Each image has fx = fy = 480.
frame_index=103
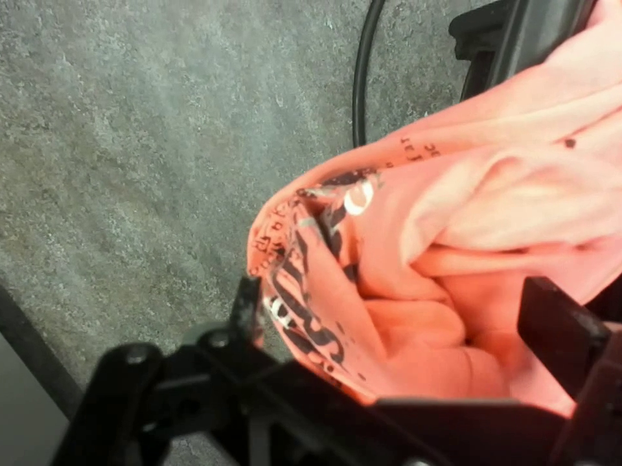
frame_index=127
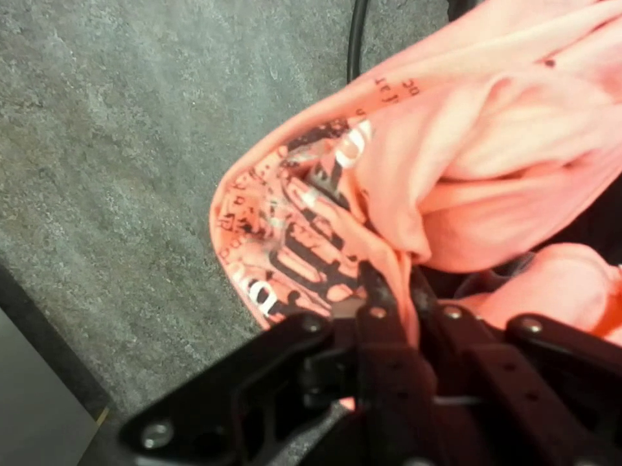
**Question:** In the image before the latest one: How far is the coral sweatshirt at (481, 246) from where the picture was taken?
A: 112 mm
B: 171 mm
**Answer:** B

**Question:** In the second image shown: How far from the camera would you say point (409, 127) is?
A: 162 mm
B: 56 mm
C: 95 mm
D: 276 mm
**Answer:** A

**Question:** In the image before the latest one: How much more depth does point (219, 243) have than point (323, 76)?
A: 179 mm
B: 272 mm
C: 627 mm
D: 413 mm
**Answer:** A

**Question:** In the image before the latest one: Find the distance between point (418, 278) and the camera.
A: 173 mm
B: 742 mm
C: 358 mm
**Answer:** A

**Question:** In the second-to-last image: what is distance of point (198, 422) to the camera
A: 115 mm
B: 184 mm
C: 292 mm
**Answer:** A

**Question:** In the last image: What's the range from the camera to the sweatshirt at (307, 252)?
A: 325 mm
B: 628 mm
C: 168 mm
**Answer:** C

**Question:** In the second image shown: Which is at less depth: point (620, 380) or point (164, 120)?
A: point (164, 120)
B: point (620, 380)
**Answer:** B

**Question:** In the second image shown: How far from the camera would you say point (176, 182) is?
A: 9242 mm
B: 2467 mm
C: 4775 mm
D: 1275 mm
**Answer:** D

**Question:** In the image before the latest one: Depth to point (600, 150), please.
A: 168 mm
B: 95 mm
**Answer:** A

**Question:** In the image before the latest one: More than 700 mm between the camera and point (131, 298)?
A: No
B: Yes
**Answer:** B

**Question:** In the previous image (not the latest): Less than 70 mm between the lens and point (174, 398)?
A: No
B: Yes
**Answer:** A

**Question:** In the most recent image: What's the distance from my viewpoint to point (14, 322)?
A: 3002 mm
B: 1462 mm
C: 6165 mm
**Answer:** B

